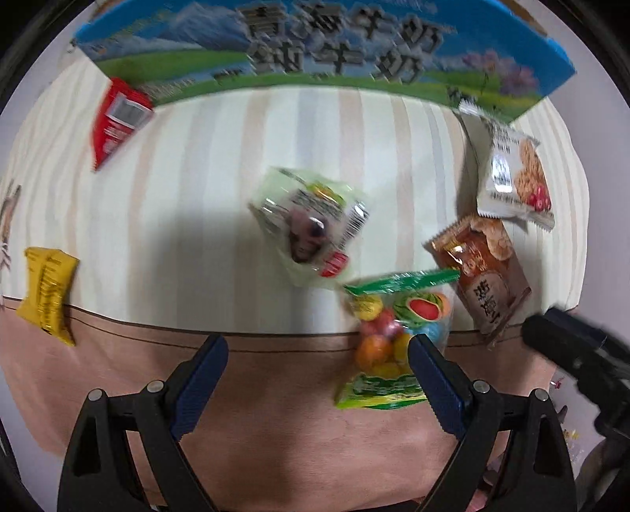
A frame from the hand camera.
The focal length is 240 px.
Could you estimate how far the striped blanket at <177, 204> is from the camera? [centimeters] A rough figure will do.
Approximately 12 centimeters
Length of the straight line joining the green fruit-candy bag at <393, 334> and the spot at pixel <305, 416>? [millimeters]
Approximately 72 millimeters
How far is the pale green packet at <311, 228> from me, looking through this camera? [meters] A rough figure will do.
Approximately 0.11 meters
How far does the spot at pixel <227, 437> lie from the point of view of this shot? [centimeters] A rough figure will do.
Approximately 12 centimeters
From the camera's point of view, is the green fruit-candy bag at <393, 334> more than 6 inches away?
No
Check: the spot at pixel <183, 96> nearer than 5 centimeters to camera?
No
